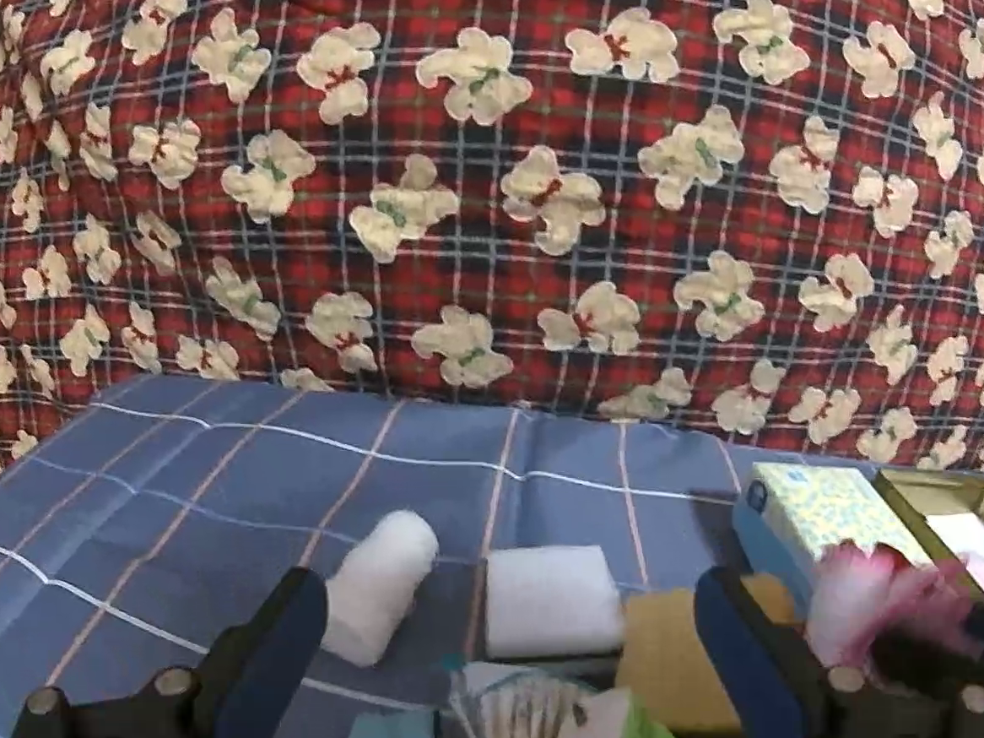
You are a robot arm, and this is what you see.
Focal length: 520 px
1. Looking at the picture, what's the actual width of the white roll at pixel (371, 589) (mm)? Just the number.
35
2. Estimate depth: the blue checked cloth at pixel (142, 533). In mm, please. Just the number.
232
